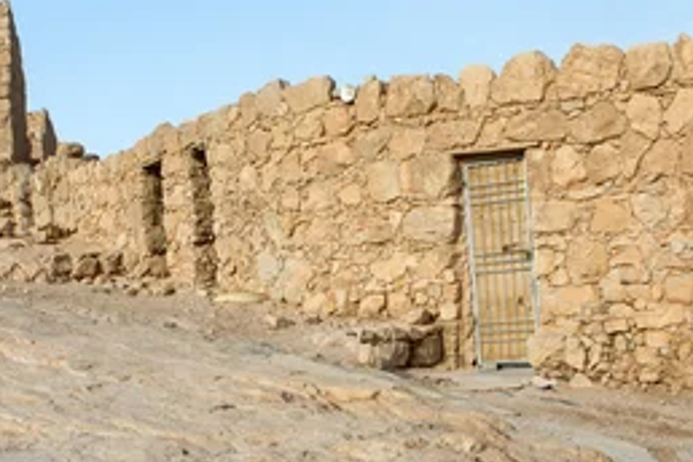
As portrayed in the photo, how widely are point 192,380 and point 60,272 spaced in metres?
5.64

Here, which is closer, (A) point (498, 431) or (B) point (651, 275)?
(A) point (498, 431)

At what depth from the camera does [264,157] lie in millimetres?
10007

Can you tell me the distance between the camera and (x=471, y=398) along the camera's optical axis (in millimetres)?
6790

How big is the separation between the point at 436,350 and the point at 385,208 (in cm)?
127

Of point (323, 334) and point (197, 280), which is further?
point (197, 280)

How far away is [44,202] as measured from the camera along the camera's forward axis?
14321 mm

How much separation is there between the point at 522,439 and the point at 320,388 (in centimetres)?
111

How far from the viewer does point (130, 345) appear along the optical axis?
641cm

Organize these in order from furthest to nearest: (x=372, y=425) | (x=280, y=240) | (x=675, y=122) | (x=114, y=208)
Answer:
1. (x=114, y=208)
2. (x=280, y=240)
3. (x=675, y=122)
4. (x=372, y=425)

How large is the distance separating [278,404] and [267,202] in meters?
4.72

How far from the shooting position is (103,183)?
12.7 meters

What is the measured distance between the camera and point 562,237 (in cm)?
825

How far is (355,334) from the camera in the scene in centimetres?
822

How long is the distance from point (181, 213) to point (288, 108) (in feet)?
7.11

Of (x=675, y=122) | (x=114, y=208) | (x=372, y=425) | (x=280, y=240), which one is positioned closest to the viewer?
(x=372, y=425)

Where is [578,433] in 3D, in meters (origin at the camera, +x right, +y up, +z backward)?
(1.28, -1.12, -5.89)

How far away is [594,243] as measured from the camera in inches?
320

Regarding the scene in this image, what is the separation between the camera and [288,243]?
979cm

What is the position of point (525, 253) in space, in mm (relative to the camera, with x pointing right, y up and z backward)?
(1406, -190, -8548)

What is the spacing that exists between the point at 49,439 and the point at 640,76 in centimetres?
509

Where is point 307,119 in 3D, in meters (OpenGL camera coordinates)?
(-0.35, 0.97, -9.51)

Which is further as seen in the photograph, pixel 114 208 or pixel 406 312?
pixel 114 208
